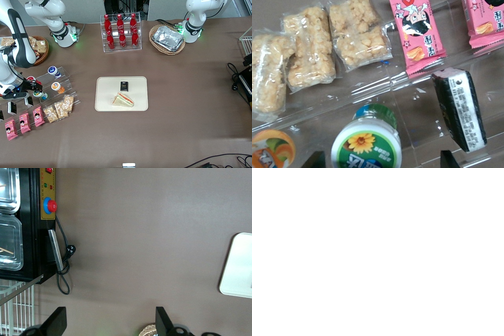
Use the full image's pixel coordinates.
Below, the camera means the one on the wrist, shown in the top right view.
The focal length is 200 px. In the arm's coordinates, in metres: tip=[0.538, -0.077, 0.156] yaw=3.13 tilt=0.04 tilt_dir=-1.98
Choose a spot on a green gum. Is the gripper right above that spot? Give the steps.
Green gum: at (365, 155)
Spot straight below the gripper: (384, 152)
Error right in the image ~ -0.014 m
Error up in the image ~ 0.001 m
Image right, in the arm's axes = (cos(yaw), sin(yaw)) = (cos(3.13), sin(3.13)) = (-1.000, 0.012)
Image up, in the arm's axes = (-sin(yaw), cos(yaw)) = (-0.012, -1.000)
Move = error right * image right + error up * image up = -0.014 * (-1.000, 0.012) + 0.001 * (-0.012, -1.000) = (0.014, -0.001) m
New position = tip + move = (0.538, -0.077) + (0.014, -0.001) = (0.552, -0.078) m
Length of the move = sqrt(0.014**2 + (-0.001)**2) = 0.014 m
Lined up (within 0.02 m)? 0.014 < 0.02, so yes
